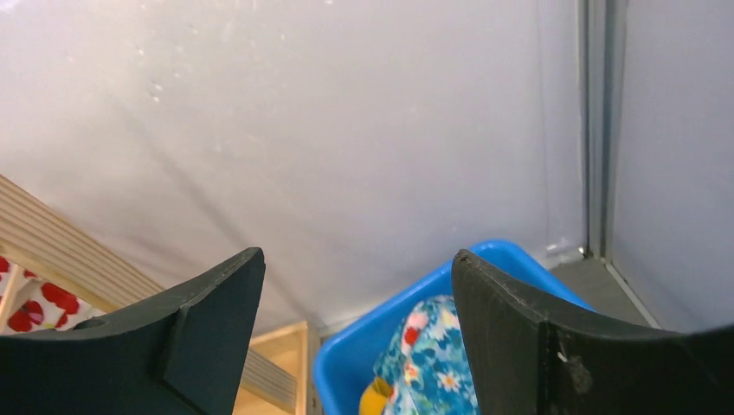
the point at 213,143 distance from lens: 17.6 inches
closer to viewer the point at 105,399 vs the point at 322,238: the point at 105,399
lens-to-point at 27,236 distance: 10.8 inches
